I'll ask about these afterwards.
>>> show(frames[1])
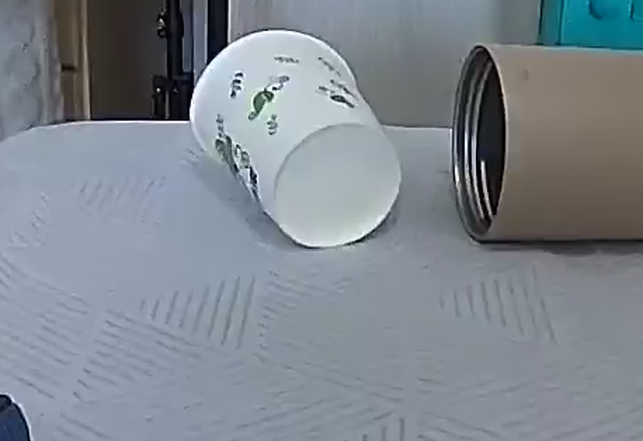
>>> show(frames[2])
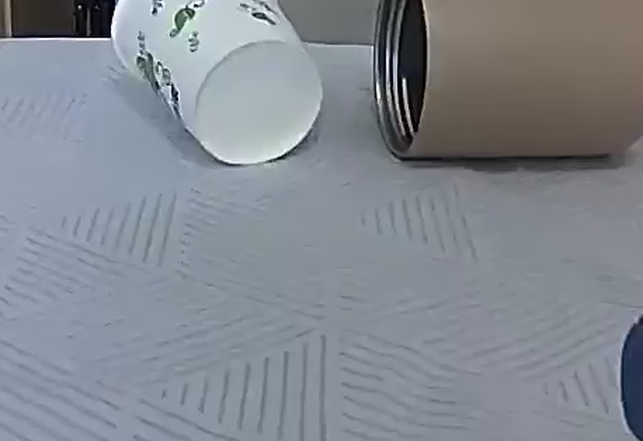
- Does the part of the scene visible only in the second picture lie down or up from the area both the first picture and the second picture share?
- down
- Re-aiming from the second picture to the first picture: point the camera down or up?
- up
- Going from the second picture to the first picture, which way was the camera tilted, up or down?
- up
